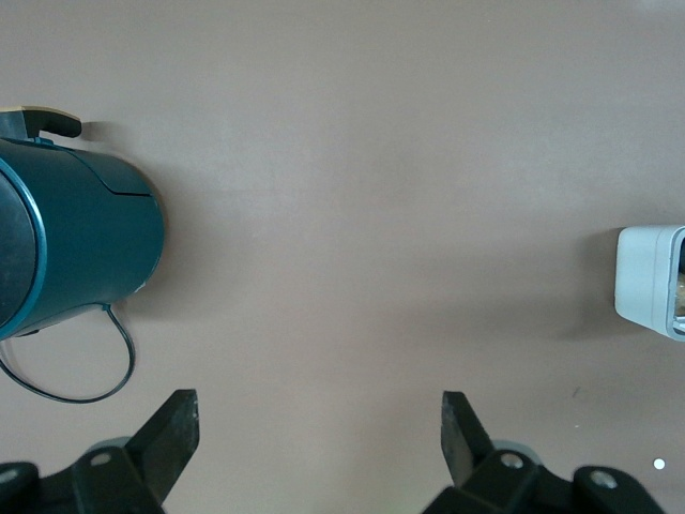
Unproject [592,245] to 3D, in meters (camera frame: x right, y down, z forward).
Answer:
(0.379, -0.024, 0.632)

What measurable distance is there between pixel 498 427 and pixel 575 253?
0.992 feet

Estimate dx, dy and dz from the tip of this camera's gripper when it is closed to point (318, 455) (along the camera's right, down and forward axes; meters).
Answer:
(-0.034, 0.253, 0.508)

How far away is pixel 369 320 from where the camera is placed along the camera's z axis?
0.646 metres

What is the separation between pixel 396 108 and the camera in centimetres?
60.9

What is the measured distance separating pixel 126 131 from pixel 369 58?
37.5cm

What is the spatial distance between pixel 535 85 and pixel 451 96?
0.125 m

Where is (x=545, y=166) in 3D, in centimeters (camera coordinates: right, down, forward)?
(29.9, -14.3, 61.9)

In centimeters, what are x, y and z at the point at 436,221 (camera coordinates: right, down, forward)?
(13.7, -6.1, 62.8)

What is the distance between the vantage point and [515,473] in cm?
9.9

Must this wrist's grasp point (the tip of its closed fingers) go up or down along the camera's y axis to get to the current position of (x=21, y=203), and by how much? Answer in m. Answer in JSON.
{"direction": "up", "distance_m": 0.115}

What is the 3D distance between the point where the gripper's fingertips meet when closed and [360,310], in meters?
0.481

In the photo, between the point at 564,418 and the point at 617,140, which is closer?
the point at 617,140

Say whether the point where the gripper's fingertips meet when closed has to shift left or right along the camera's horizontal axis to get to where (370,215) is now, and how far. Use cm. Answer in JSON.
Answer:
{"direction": "right", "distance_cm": 4.8}

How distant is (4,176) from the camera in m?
0.374

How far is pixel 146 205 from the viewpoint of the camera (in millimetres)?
575

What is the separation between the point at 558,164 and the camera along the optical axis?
2.030ft

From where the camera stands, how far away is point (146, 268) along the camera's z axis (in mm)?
588

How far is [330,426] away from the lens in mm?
666

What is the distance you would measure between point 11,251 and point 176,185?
10.64 inches

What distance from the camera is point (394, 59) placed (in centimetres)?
60.1

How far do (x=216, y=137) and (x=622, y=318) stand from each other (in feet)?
2.242

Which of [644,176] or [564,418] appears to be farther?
[564,418]

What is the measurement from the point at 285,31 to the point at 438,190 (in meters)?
0.321
